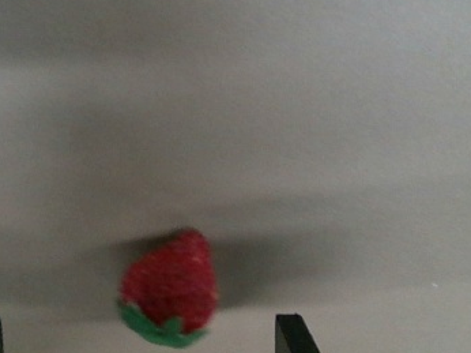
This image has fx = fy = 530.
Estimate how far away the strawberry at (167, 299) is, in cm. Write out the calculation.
True span ≈ 3.3 cm
Opposite edges: (129, 326), (212, 268)
Span in pixels = √((212 − 129)² + (326 − 268)²) = 101 px
Depth = focal length × true span ÷ span in pixels = 530 × 3.3 ÷ 101 = 17.3 cm
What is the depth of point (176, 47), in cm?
16.1
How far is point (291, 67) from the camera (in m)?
0.163
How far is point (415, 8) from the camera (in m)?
0.157
